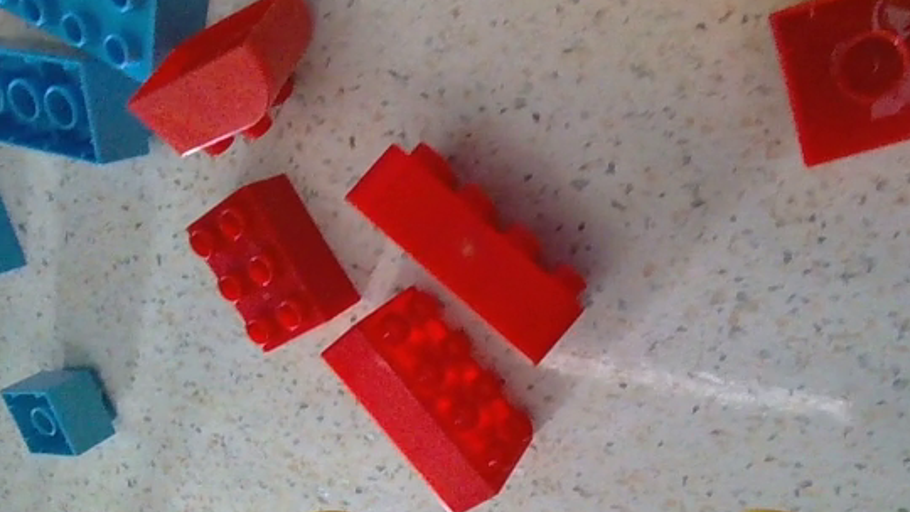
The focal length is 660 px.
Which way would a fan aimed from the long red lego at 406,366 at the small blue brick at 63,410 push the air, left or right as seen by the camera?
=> left
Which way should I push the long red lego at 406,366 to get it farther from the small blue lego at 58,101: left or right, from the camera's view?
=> right
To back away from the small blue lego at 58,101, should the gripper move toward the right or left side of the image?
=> right
